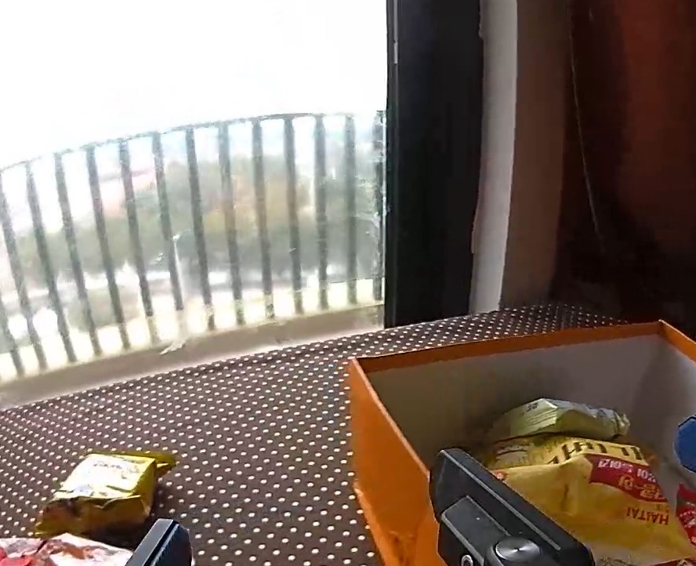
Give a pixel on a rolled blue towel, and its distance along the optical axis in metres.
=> I can't find the rolled blue towel in this picture.
Locate a small yellow snack packet and estimate the distance from the camera (metres).
=> <107, 491>, 0.291 m
